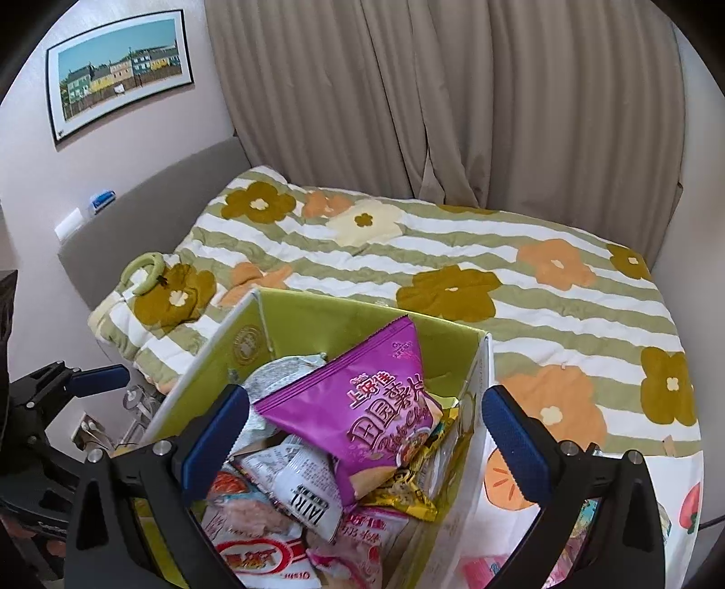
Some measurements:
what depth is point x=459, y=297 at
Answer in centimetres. 58 cm.
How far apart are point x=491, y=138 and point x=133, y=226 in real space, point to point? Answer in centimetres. 129 cm.
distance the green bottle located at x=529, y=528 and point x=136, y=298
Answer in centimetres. Not in this picture.
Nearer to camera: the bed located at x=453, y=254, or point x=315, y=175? The bed located at x=453, y=254.
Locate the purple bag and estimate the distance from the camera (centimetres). x=363, y=408, 15 cm
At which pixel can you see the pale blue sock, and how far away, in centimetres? Not visible.
